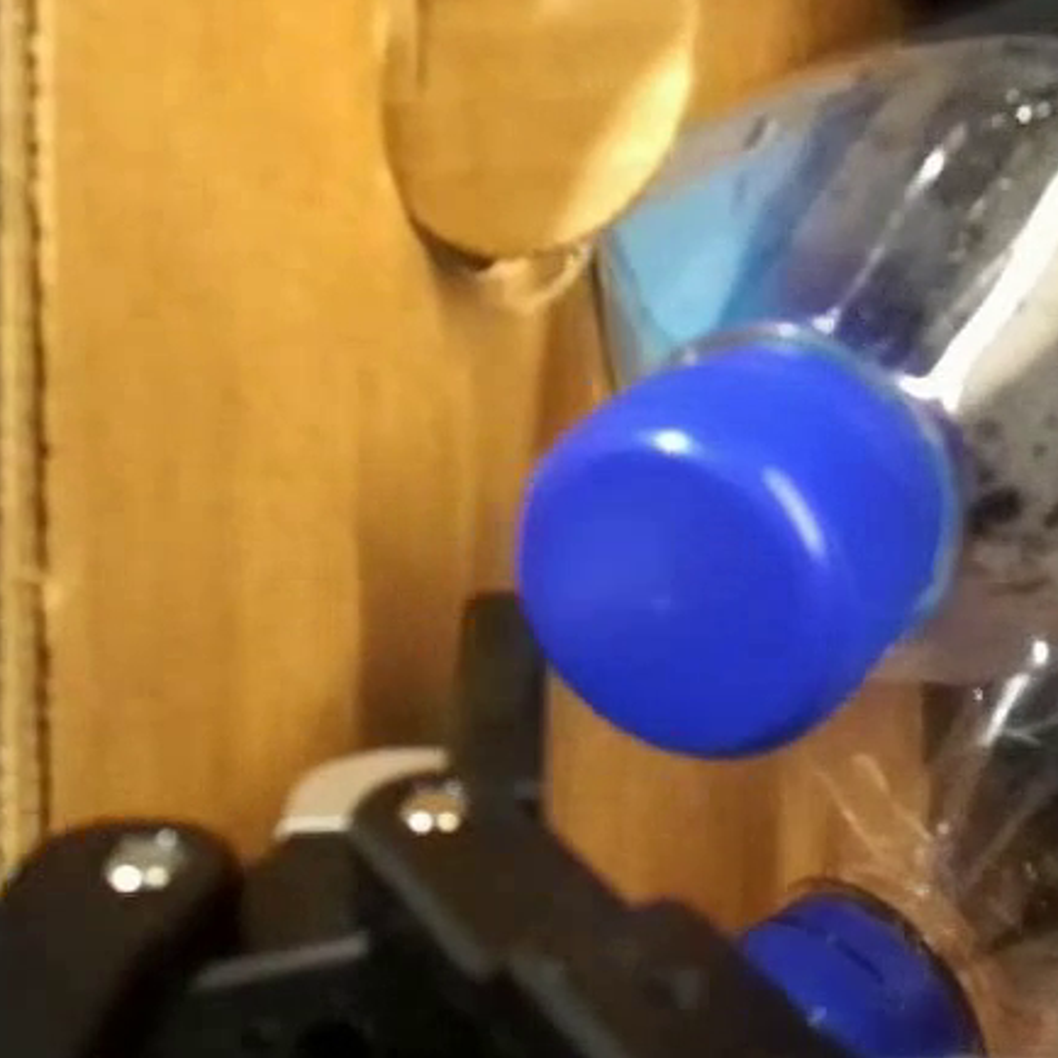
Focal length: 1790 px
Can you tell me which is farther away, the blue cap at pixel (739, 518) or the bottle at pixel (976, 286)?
The bottle.
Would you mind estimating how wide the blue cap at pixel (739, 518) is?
3.5 cm.
